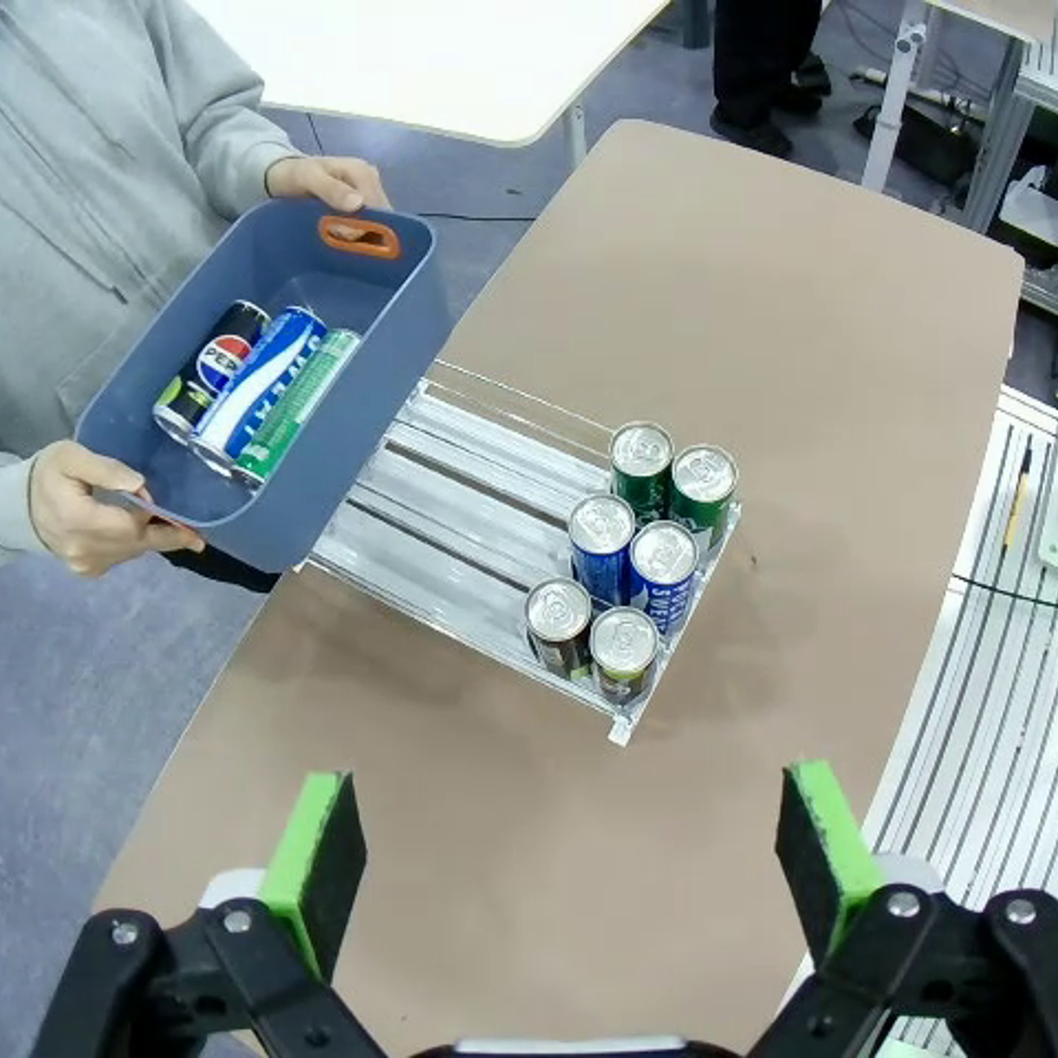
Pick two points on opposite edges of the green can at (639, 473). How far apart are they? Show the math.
Real size ≈ 4.4 cm
Endpoints: (613, 473), (668, 473)
Apparent size = 668 − 613 = 55 px
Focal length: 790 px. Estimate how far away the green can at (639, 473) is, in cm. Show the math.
Distance = focal length × real size ÷ apparent size = 790 × 4.4 ÷ 55 = 63.2 cm
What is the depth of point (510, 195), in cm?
222.1
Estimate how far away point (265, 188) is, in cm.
65.3
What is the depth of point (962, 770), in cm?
75.9
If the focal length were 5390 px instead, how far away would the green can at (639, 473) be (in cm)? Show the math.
Distance = focal length × real size ÷ apparent size = 5390 × 4.4 ÷ 55 = 431.2 cm
